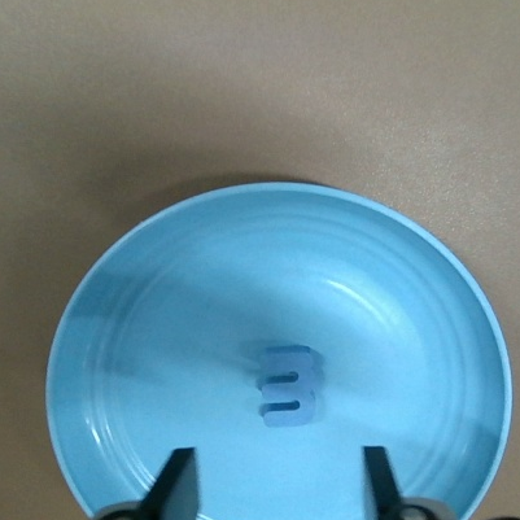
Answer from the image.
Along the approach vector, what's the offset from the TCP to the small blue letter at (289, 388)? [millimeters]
62 mm
